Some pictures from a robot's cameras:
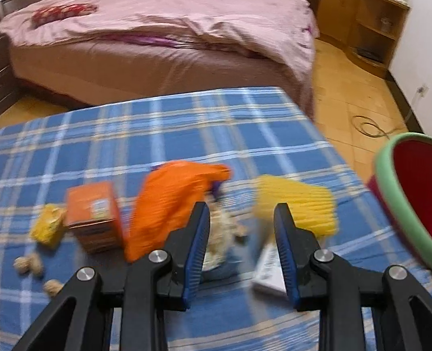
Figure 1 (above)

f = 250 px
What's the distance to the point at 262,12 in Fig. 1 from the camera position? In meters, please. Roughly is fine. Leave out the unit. 1.02
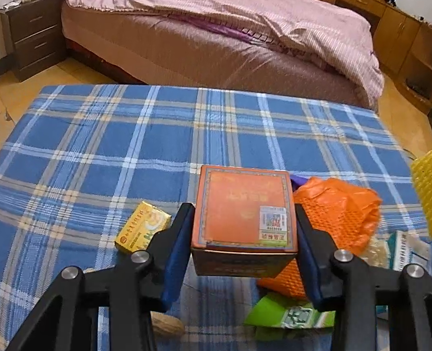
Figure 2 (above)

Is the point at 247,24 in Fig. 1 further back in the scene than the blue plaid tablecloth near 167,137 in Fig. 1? yes
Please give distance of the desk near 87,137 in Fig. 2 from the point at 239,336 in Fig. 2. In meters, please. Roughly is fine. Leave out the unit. 0.24
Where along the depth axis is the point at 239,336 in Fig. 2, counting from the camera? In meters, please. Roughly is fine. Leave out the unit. 0.15
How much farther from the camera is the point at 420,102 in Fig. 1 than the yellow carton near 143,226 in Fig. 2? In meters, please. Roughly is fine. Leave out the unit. 1.02
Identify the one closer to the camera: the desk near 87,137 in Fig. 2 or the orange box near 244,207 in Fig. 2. orange box
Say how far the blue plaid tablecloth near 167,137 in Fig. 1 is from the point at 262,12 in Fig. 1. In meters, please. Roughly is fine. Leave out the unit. 1.06
